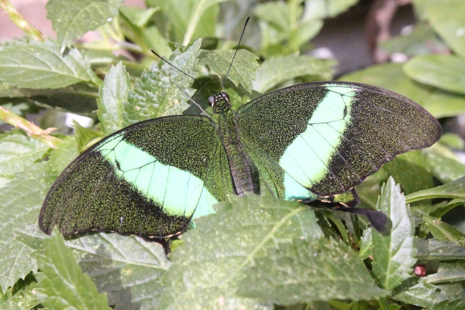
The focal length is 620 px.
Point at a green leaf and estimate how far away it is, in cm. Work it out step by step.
Position in the image: (231, 250)
Edges: (158, 306), (299, 203)
Size in pixels = sqrt((299 - 158)^2 + (306 - 203)^2) = 175 px
Physical size: about 3.8 cm
Depth = focal length * physical size / size in pixels = 620 * 3.8 / 175 = 13.5 cm
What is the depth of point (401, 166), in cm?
18.4
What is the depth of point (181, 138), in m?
0.160
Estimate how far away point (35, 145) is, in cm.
18.7
